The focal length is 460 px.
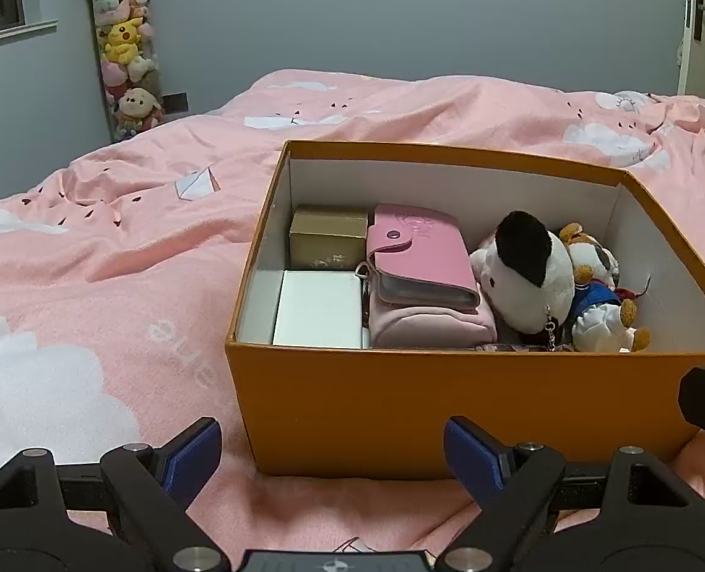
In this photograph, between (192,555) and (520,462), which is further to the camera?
(520,462)

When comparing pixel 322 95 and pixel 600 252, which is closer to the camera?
pixel 600 252

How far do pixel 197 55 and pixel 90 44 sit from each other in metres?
0.507

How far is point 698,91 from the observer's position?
1.499 metres

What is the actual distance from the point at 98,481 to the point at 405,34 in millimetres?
2046

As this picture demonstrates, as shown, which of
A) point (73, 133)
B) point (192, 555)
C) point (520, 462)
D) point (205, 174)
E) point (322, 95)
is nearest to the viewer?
point (192, 555)

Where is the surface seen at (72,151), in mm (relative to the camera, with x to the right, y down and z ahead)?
(-1138, -575, 1594)

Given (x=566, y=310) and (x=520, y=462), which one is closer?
(x=520, y=462)

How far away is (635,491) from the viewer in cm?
7.9

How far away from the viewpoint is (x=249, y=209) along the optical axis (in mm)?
399

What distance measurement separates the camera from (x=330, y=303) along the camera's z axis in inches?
12.94

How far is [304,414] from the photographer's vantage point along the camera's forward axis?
8.21 inches

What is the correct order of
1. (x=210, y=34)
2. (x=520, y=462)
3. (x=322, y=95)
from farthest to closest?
(x=210, y=34)
(x=322, y=95)
(x=520, y=462)

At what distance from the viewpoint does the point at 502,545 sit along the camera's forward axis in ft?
0.203

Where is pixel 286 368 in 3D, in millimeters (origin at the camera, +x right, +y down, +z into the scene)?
(-27, 34, 189)

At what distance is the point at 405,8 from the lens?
67.23 inches

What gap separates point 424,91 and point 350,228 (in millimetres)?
466

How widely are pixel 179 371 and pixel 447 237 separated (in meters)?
0.223

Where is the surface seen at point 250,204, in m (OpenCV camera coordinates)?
(-0.091, -0.075, 0.409)

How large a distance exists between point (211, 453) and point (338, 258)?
237 mm

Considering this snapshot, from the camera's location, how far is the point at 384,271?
30.2 cm

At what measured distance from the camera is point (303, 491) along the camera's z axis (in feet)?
0.783

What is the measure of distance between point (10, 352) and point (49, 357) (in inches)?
0.93
